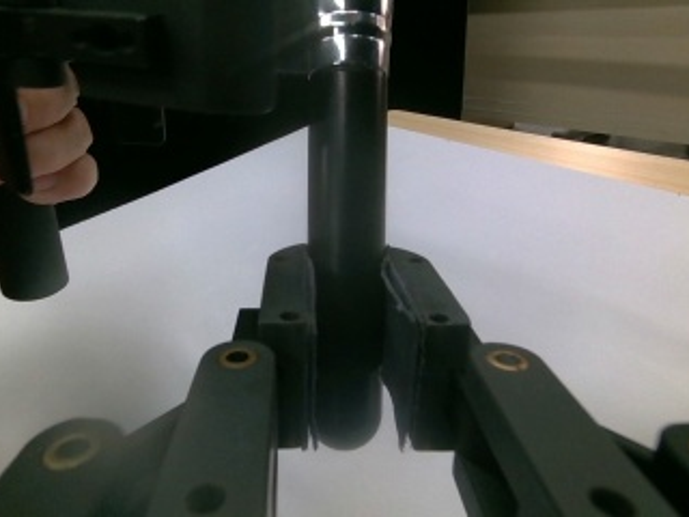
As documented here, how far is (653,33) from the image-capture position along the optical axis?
1.24m

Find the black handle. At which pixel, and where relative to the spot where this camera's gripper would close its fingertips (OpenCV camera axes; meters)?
(347, 268), offset (0.002, -0.005, -0.028)

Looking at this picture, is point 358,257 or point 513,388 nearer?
point 513,388

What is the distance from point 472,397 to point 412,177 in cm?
37.5

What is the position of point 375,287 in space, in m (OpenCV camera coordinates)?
(0.006, 0.005, 0.086)

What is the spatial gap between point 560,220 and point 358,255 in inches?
11.58

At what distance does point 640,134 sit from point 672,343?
1.37 meters

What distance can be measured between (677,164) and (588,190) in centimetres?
11.7

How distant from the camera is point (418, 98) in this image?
123.8cm

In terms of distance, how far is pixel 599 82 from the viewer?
138.0cm

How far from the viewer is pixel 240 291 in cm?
32.1

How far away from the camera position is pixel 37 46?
8.1cm

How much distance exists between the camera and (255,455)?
46 millimetres

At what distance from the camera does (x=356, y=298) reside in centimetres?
8.5

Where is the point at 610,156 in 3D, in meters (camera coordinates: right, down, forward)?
(0.244, -0.095, 0.453)

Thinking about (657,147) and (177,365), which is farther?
(657,147)

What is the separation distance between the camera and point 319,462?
0.681 ft
